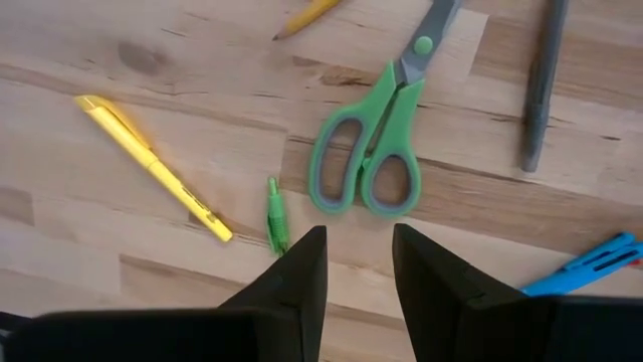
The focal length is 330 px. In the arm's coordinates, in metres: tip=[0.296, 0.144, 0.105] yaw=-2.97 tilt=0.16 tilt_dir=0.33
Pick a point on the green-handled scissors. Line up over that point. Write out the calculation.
Green-handled scissors: pixel (374, 151)
Spot straight below the gripper: (371, 150)
Offset right in the picture ≈ 0.002 m
Offset up in the picture ≈ 0.000 m
Picture right, in the arm's axes = (cos(yaw), sin(yaw)) = (cos(-2.97), sin(-2.97)) = (-0.985, -0.171)
Picture up, in the arm's axes = (-sin(yaw), cos(yaw)) = (0.171, -0.985)
Move = offset right × picture right + offset up × picture up = 0.002 × (-0.985, -0.171) + 0.000 × (0.171, -0.985) = (-0.002, 0.000) m
Goal = tip + move = (0.296, 0.144) + (-0.002, 0.000) = (0.294, 0.144) m
Length of the move = √((-0.002)² + 0.000²) = 0.002 m
Lined up to begin with (within 0.02 m)? 0.002 < 0.02, so yes
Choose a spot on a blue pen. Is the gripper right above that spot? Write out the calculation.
Blue pen: pixel (589, 265)
Spot straight below the gripper: (371, 150)
Offset right in the picture ≈ 0.152 m
Offset up in the picture ≈ -0.077 m
Picture right, in the arm's axes = (cos(yaw), sin(yaw)) = (cos(-2.97), sin(-2.97)) = (-0.985, -0.171)
Picture up, in the arm's axes = (-sin(yaw), cos(yaw)) = (0.171, -0.985)
Move = offset right × picture right + offset up × picture up = 0.152 × (-0.985, -0.171) + (-0.077) × (0.171, -0.985) = (-0.163, 0.050) m
Goal = tip + move = (0.296, 0.144) + (-0.163, 0.050) = (0.133, 0.194) m
Length of the move = √((-0.163)² + 0.050²) = 0.170 m
Lined up (within 0.02 m)? 0.170 ≥ 0.02, so no
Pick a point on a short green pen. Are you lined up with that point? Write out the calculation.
Short green pen: pixel (275, 215)
Spot straight below the gripper: (371, 150)
Offset right in the picture ≈ -0.063 m
Offset up in the picture ≈ -0.049 m
Picture right, in the arm's axes = (cos(yaw), sin(yaw)) = (cos(-2.97), sin(-2.97)) = (-0.985, -0.171)
Picture up, in the arm's axes = (-sin(yaw), cos(yaw)) = (0.171, -0.985)
Move = offset right × picture right + offset up × picture up = -0.063 × (-0.985, -0.171) + (-0.049) × (0.171, -0.985) = (0.054, 0.059) m
Goal = tip + move = (0.296, 0.144) + (0.054, 0.059) = (0.350, 0.203) m
Length of the move = √(0.054² + 0.059²) = 0.080 m
Lined up (within 0.02 m)? 0.080 ≥ 0.02, so no
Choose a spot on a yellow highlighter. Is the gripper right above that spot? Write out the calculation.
Yellow highlighter: pixel (152, 165)
Spot straight below the gripper: (371, 150)
Offset right in the picture ≈ -0.149 m
Offset up in the picture ≈ -0.015 m
Picture right, in the arm's axes = (cos(yaw), sin(yaw)) = (cos(-2.97), sin(-2.97)) = (-0.985, -0.171)
Picture up, in the arm's axes = (-sin(yaw), cos(yaw)) = (0.171, -0.985)
Move = offset right × picture right + offset up × picture up = -0.149 × (-0.985, -0.171) + (-0.015) × (0.171, -0.985) = (0.144, 0.040) m
Goal = tip + move = (0.296, 0.144) + (0.144, 0.040) = (0.440, 0.184) m
Length of the move = √(0.144² + 0.040²) = 0.149 m
Lined up (within 0.02 m)? 0.149 ≥ 0.02, so no
